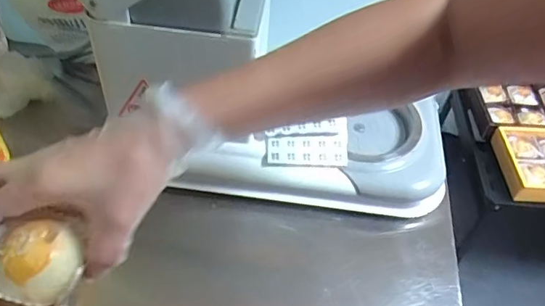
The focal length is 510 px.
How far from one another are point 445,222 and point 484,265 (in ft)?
3.477

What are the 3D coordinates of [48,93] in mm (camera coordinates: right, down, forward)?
(-291, -77, 665)

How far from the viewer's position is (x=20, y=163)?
31.8 centimetres

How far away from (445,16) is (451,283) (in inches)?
11.78

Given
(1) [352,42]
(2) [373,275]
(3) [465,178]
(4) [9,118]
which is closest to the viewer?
(1) [352,42]

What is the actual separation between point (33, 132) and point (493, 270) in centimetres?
135.6

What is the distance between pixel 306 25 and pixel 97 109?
0.338 m

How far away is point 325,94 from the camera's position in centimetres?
35.3

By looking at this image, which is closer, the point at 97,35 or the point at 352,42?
the point at 352,42

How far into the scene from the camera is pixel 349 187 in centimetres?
56.0

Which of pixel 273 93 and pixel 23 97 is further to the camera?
pixel 23 97

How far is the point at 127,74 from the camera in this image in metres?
0.515

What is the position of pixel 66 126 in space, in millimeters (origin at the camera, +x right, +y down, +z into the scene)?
(-273, -35, 676)

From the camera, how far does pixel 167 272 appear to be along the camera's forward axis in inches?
28.04

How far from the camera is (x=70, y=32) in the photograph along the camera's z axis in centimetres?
65.0

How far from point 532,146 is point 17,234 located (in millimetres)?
1197

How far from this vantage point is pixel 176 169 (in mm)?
335

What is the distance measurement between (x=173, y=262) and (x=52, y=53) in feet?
1.099

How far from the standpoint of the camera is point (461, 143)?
4.078 ft

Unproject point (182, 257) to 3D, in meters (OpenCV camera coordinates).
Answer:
(-0.128, 0.148, 0.716)

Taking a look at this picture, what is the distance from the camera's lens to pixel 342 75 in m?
0.344

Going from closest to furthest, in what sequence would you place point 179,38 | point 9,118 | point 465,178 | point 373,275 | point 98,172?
point 98,172 → point 179,38 → point 373,275 → point 9,118 → point 465,178

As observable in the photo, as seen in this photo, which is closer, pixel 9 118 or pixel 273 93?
pixel 273 93
